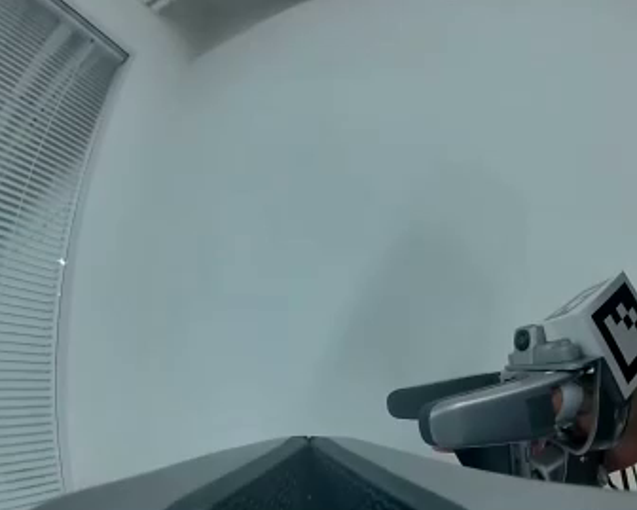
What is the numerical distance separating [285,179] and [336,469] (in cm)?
78.9

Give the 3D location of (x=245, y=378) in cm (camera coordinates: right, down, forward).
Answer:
(-19.0, 31.5, 67.8)

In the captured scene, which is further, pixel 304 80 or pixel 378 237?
pixel 304 80

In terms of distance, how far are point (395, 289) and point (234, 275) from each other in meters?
0.439

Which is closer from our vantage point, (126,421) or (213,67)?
(126,421)

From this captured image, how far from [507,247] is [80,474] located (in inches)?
47.72

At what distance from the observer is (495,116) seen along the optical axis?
0.629 metres

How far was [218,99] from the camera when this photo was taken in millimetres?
1071

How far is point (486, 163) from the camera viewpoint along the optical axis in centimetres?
60.5

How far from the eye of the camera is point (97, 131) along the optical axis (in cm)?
84.0

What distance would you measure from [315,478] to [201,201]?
0.951 m

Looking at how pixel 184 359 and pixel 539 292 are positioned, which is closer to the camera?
pixel 539 292

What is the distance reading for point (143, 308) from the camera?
873 millimetres

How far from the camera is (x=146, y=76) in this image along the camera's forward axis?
108.0 cm

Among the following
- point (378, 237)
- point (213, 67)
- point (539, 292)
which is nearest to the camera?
point (539, 292)

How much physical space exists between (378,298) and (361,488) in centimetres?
56.1

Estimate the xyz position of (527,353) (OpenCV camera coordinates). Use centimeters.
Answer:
(16.6, 7.3, 18.7)

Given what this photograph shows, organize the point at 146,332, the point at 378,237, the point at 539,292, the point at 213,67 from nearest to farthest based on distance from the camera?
the point at 539,292 → the point at 378,237 → the point at 146,332 → the point at 213,67

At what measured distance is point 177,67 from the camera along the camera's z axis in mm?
1272

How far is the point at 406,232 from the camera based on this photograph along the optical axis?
630 millimetres

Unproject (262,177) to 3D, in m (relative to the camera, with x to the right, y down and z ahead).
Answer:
(-0.165, -0.233, 0.841)

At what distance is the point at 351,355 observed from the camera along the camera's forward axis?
596 millimetres

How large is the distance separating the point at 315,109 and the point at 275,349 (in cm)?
71.1
